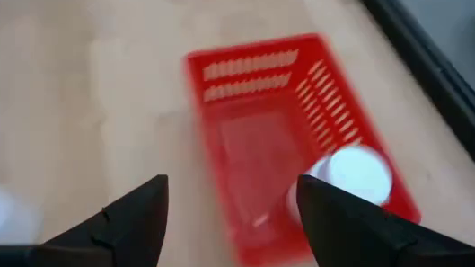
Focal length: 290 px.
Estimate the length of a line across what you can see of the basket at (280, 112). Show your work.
Real span ≈ 11.5 cm
Opposite edges: (212, 166), (366, 117)
Apparent span = √((366 - 212)² + (166 - 117)²) = 162 px
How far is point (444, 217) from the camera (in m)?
0.226
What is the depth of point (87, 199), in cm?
22.0
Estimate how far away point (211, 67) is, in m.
0.223
